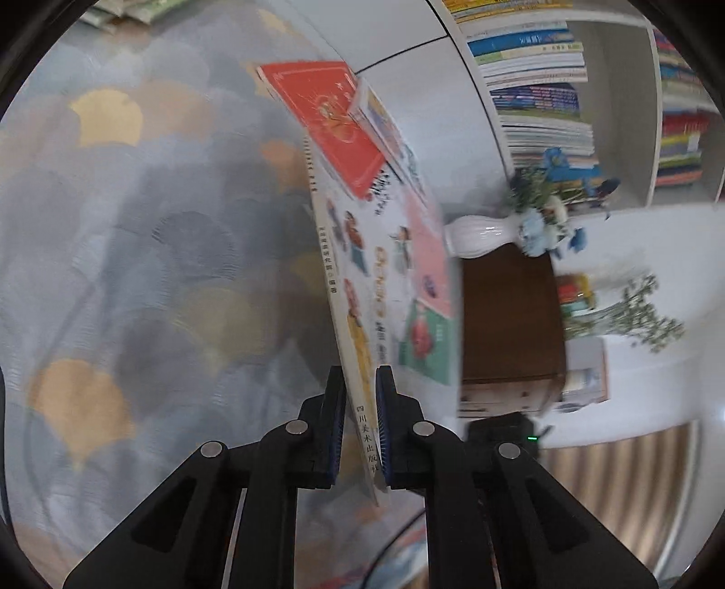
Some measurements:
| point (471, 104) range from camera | 0.357 metres |
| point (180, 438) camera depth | 0.105 metres |
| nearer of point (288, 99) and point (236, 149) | point (236, 149) |
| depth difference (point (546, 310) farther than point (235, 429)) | 0.359 metres |
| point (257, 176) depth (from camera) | 0.168 metres |
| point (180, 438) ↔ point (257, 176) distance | 0.168 metres |
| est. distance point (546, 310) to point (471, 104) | 0.429 metres |
